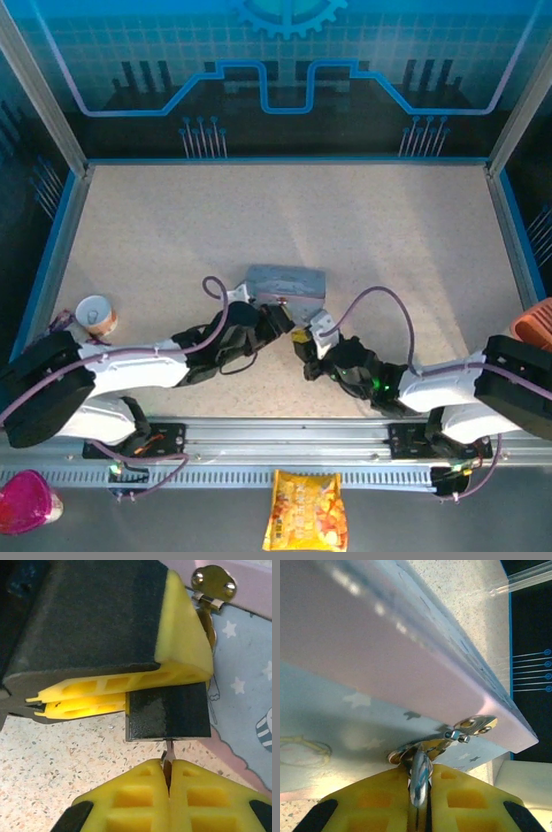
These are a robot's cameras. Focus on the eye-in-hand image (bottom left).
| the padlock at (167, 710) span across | 1.8 cm |
